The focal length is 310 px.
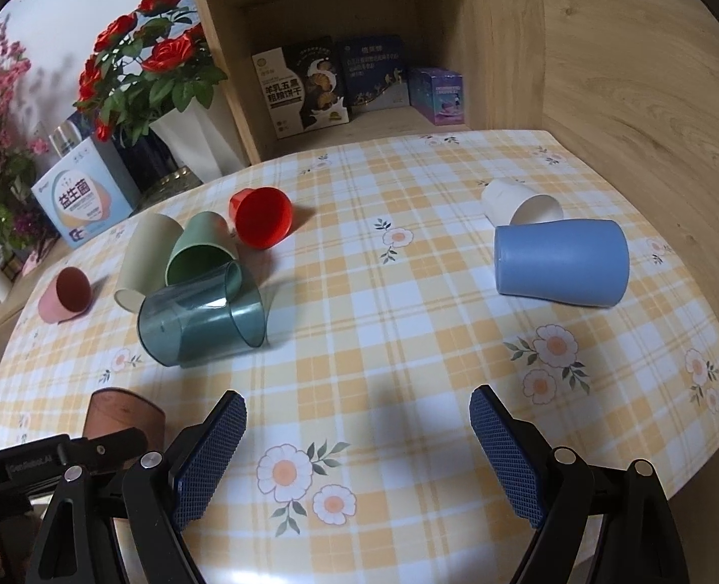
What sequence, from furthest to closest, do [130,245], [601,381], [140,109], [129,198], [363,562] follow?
[129,198] → [140,109] → [130,245] → [601,381] → [363,562]

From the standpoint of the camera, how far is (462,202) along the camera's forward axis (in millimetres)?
334

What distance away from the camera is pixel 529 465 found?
0.209 ft

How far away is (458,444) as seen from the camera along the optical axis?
0.17 m

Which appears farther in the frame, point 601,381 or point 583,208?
point 583,208

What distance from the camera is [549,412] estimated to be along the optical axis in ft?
0.55

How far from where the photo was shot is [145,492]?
0.167ft

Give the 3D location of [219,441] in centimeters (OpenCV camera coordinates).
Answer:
(-4.5, 4.7, 8.4)

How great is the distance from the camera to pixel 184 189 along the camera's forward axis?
1.932ft

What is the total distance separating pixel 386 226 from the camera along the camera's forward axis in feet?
1.05

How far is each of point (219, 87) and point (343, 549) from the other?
0.56m

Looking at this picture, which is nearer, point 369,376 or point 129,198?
point 369,376

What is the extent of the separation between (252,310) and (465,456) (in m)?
0.19

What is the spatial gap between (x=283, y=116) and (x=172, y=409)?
25.22 inches

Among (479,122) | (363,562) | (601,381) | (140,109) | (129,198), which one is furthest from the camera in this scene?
(129,198)

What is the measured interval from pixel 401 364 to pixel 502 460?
0.443ft

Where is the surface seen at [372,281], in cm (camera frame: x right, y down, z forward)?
(1.1, -0.9, 27.0)

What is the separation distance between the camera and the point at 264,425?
7.72 inches

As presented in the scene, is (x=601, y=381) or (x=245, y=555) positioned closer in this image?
(x=245, y=555)

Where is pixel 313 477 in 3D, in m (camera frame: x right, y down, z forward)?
(-0.029, 0.115, 0.168)

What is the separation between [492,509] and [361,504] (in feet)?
0.26

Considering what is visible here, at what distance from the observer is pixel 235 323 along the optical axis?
0.20 metres
